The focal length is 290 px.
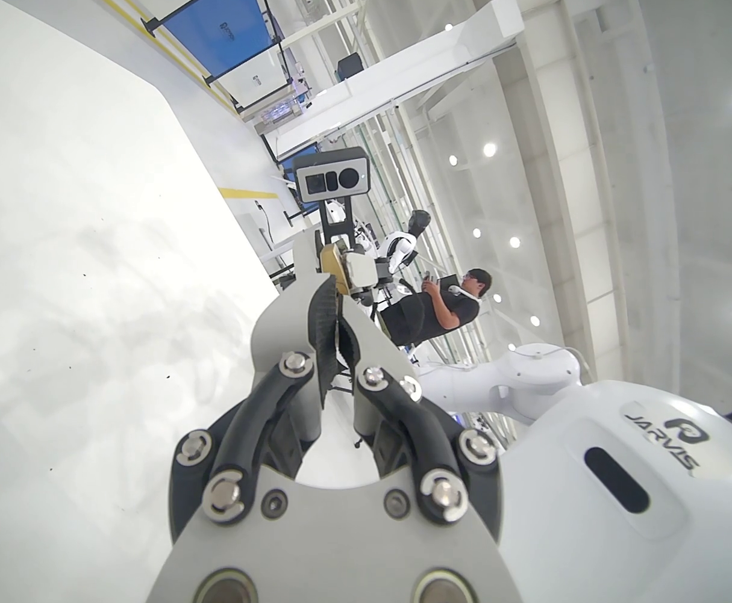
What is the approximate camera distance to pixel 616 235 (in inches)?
133.65

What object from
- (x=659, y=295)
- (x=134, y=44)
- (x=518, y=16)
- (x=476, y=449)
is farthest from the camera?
(x=659, y=295)

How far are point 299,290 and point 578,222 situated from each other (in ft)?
13.995

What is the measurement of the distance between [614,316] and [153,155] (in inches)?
199.47

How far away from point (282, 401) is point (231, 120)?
4.862 metres

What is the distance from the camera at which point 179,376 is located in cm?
27.8

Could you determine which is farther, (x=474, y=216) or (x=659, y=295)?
(x=474, y=216)

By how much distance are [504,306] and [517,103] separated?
10.865 feet

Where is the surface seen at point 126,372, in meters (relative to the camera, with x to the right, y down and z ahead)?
(-0.201, 0.060, 0.221)

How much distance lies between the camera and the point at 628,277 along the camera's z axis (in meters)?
3.491

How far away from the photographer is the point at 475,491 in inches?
2.52

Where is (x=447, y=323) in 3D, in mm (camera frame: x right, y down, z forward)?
(639, 173, 2316)

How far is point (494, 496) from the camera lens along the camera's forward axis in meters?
0.064

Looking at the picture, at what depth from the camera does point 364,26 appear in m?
4.330

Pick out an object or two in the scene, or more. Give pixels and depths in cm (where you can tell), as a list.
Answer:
- padlock [332, 268]
- bench [71, 220]: 22.5 cm

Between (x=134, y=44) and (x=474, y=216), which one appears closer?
(x=134, y=44)

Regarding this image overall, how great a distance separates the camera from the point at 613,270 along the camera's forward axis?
11.920 feet

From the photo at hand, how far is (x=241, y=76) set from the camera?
3646mm
